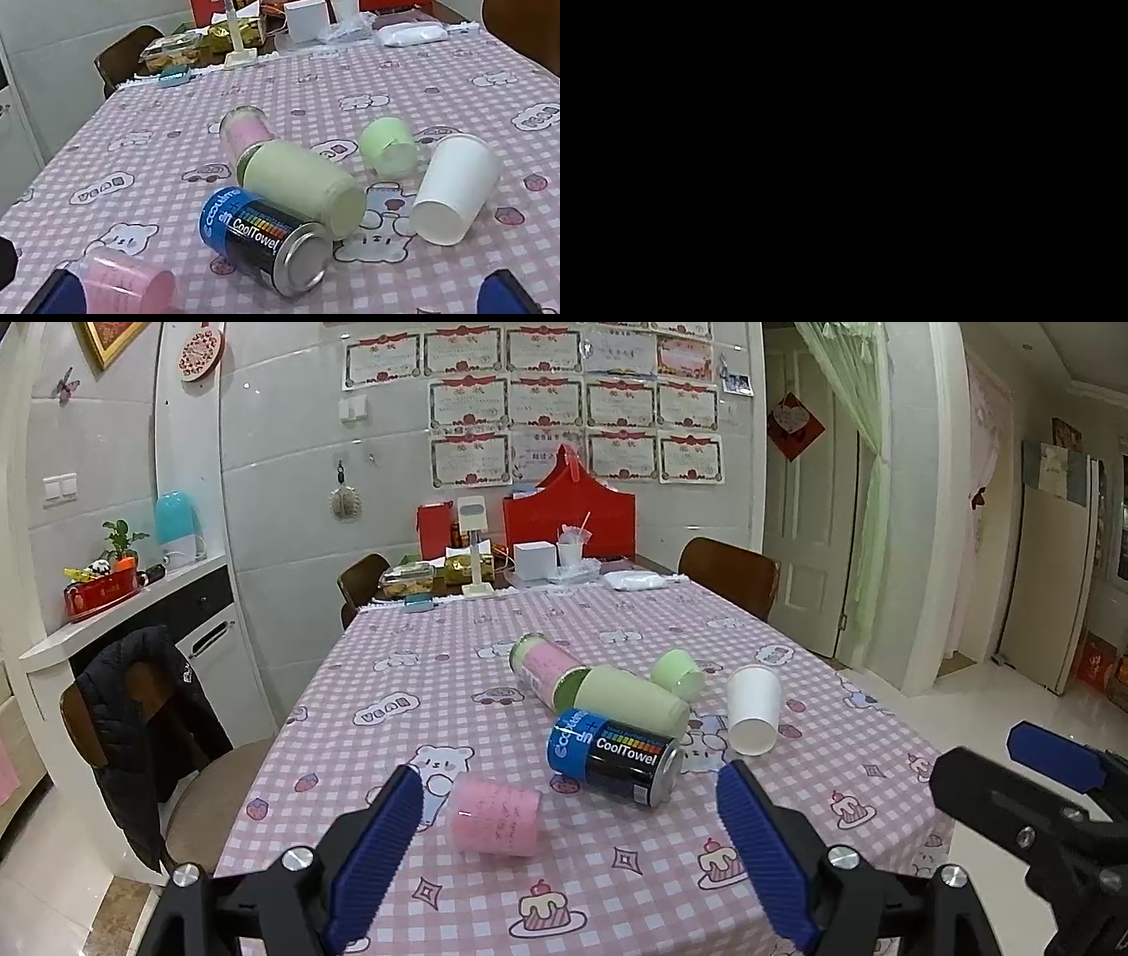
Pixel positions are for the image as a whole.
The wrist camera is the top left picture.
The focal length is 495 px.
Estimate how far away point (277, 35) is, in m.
1.234
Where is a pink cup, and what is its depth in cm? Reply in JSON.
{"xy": [130, 294], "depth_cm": 36.1}
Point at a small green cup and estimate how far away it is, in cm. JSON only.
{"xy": [388, 146], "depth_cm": 50.8}
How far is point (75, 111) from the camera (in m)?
1.713
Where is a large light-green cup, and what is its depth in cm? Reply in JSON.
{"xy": [305, 188], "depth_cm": 43.3}
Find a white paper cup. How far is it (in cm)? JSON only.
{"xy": [454, 188], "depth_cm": 39.9}
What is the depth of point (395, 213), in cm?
47.7
